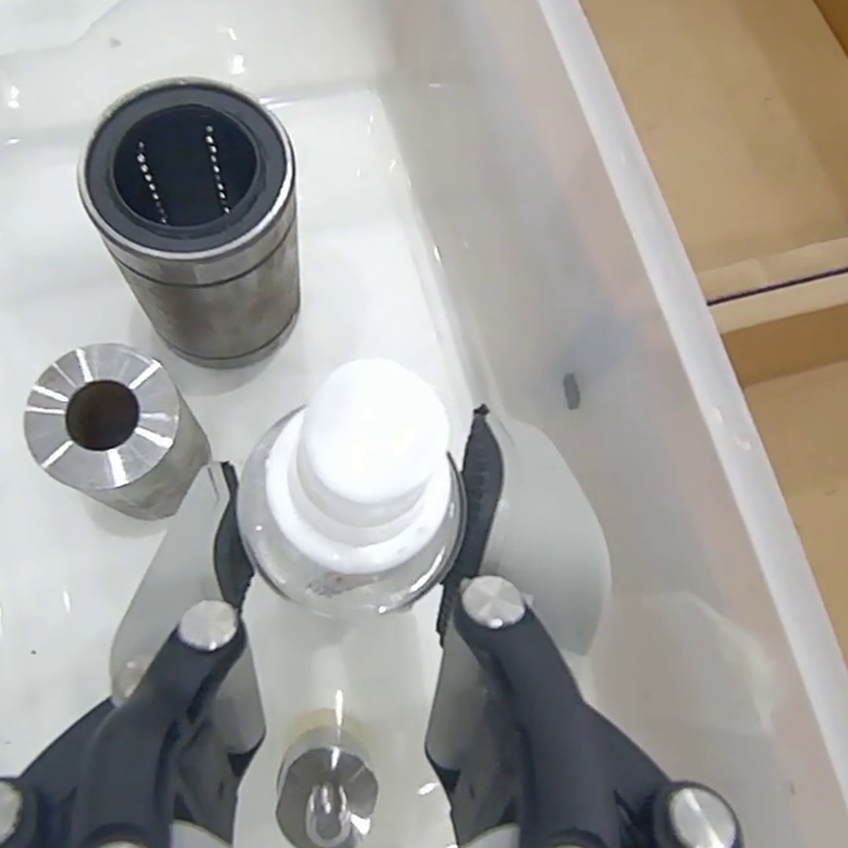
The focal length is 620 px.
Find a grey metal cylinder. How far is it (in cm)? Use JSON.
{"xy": [190, 172], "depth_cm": 15.8}
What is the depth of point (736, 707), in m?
0.121
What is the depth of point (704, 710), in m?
0.133
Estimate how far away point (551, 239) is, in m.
0.148
